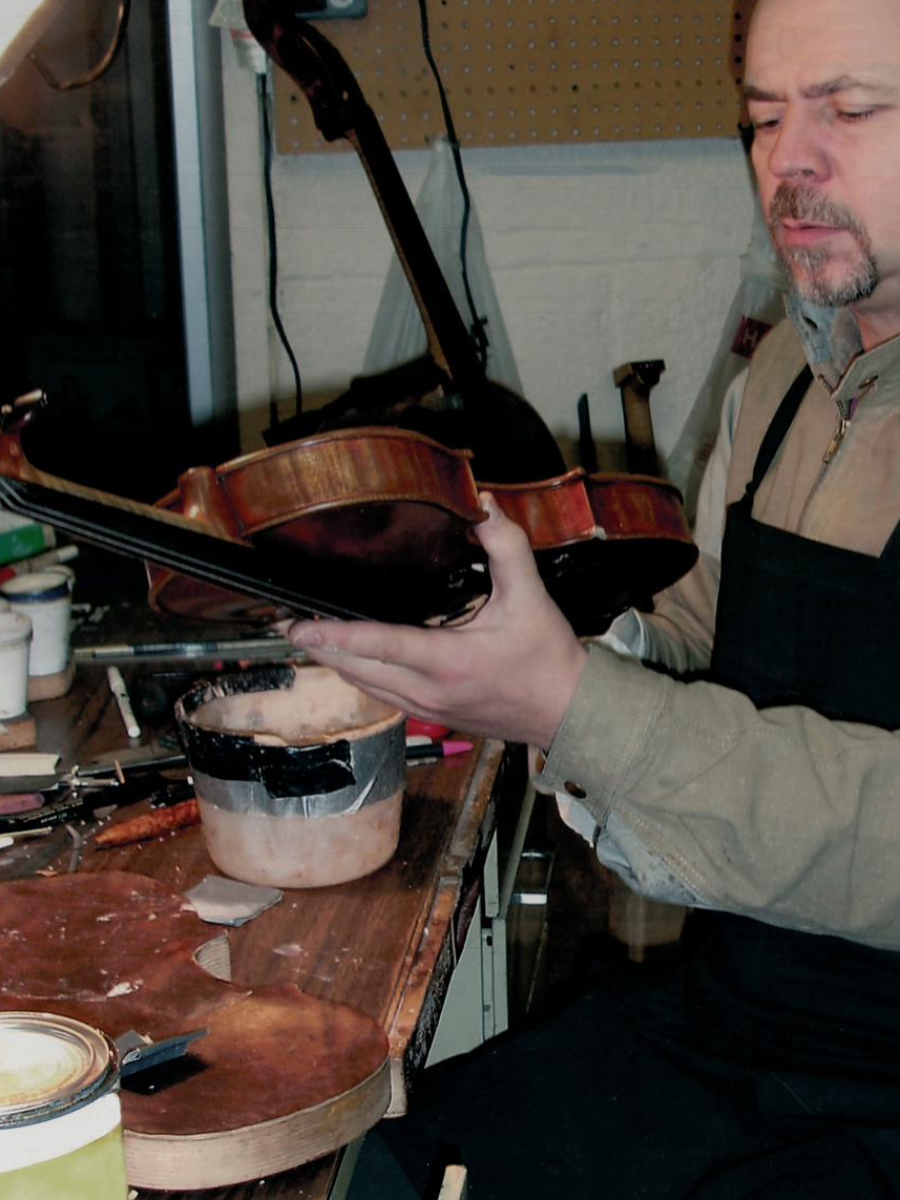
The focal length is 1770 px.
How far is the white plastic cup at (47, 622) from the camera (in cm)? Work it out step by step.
Endpoints: (33, 570), (33, 679)
Real span ≈ 12.6 cm
Apparent span = 679 - 570 = 109 px
Depth = focal length · real span / apparent span = 1770 · 12.6 / 109 = 204.6 cm
